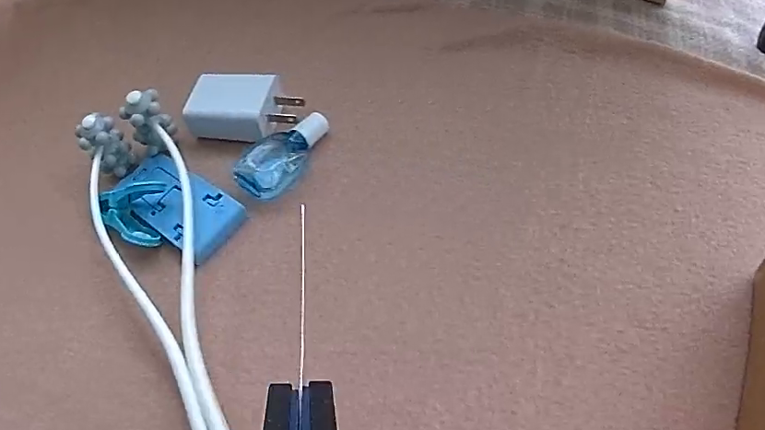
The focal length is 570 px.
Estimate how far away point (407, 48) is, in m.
0.322
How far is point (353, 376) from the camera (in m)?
0.237
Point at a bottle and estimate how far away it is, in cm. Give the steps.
Location: (273, 164)
Opposite edges: (241, 186), (328, 128)
Size in pixels = √((328 - 241)² + (186 - 128)²) = 105 px
Real size ≈ 5.6 cm
Depth = focal length × real size / size in pixels = 570 × 5.6 / 105 = 30.4 cm
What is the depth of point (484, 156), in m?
0.275
